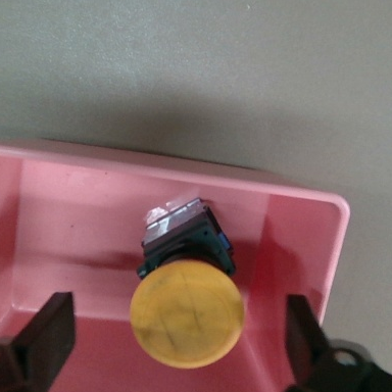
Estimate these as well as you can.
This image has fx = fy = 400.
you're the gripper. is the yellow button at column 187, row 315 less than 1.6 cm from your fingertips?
No
